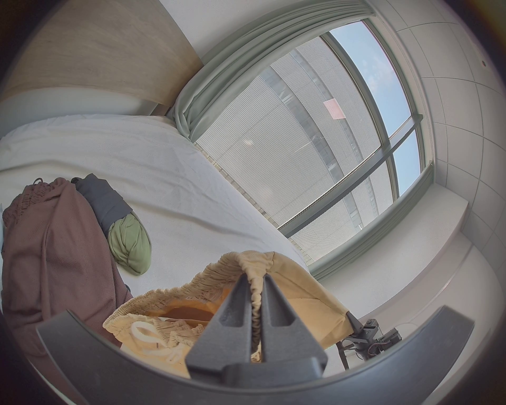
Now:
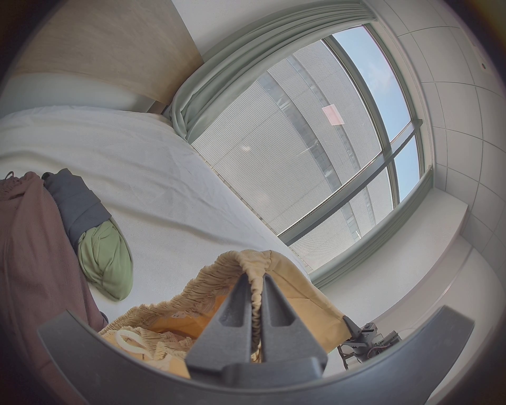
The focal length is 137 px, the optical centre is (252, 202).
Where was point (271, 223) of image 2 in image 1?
[274, 216]
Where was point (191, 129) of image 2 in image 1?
[194, 129]
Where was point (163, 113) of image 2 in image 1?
[166, 114]
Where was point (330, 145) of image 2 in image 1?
[330, 139]
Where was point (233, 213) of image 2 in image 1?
[235, 205]
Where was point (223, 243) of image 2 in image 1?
[224, 232]
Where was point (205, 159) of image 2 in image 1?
[209, 155]
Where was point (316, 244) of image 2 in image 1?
[317, 236]
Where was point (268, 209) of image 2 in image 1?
[270, 202]
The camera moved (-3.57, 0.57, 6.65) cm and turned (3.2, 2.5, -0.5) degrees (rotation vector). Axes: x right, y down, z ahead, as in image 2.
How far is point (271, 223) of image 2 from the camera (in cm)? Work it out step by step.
Same point in image 1: (274, 216)
Lens distortion: small
Corrected for the turn = (274, 216) rotated by (-3.2, -2.5, 0.5) degrees = (268, 224)
Parallax in x = 268 − 271 = -3 px, too small to triangulate
Depth ≈ 142.7 cm
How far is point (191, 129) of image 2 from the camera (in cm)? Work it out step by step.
Same point in image 1: (194, 129)
Lens distortion: too large to triangulate
Depth ≈ 86.1 cm
